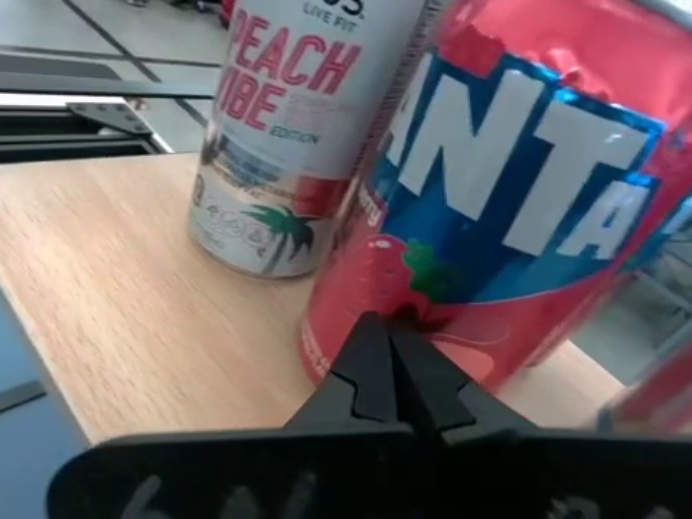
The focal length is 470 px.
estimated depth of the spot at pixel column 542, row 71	8.4 cm.
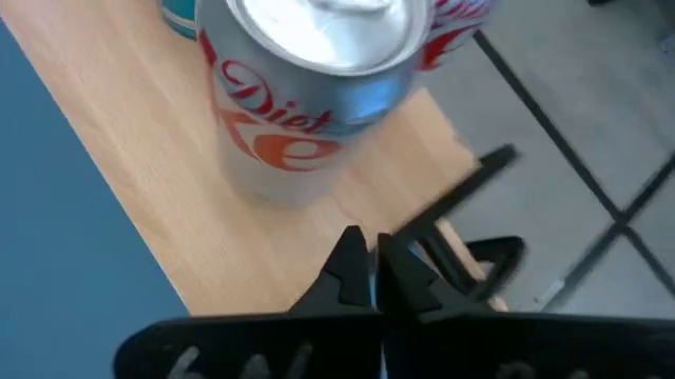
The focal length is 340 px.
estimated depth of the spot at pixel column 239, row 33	8.2 cm.
